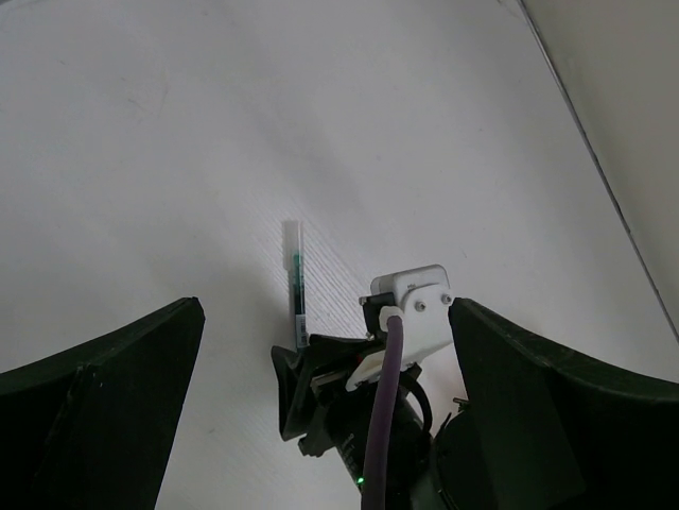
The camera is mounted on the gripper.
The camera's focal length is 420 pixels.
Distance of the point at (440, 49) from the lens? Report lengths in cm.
45.2 cm.
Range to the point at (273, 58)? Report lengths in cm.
36.4 cm.
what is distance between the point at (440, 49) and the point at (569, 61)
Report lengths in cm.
21.3 cm.
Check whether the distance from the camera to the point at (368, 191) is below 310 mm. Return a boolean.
False
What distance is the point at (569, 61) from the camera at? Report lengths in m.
0.541 m.
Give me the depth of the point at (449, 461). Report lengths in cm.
17.9 cm.
